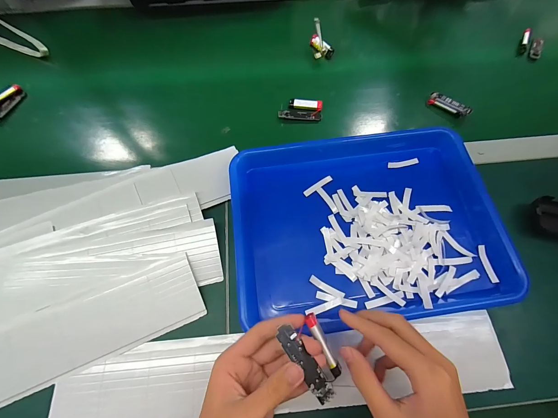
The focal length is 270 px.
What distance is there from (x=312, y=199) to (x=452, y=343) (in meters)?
0.237

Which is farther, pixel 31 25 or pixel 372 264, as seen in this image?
pixel 31 25

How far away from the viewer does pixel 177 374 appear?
0.957 feet

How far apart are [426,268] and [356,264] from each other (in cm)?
8.6

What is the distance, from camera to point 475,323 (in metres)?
0.302

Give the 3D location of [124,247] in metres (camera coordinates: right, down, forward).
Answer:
(-0.188, 0.047, 0.337)

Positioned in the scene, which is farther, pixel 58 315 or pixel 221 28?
pixel 221 28

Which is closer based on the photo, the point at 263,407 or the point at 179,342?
the point at 263,407

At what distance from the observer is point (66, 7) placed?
61.0cm

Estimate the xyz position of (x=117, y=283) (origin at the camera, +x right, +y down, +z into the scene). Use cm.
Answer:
(-18.6, 8.7, 31.8)

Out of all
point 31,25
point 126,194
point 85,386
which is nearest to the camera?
point 85,386

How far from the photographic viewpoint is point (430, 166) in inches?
15.03

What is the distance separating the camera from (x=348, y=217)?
0.355 metres

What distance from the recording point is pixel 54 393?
0.955ft

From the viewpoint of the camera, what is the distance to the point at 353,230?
1.136ft

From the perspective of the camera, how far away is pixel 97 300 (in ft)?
1.025

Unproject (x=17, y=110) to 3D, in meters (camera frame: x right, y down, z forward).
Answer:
(-0.445, -0.168, 0.485)

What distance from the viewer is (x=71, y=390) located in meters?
0.292

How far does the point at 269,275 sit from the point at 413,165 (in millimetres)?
260

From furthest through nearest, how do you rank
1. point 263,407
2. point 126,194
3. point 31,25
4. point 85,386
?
point 31,25, point 126,194, point 85,386, point 263,407

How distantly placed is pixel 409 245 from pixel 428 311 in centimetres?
8.0

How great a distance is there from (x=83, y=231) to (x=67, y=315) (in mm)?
96

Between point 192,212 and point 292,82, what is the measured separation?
0.516 metres
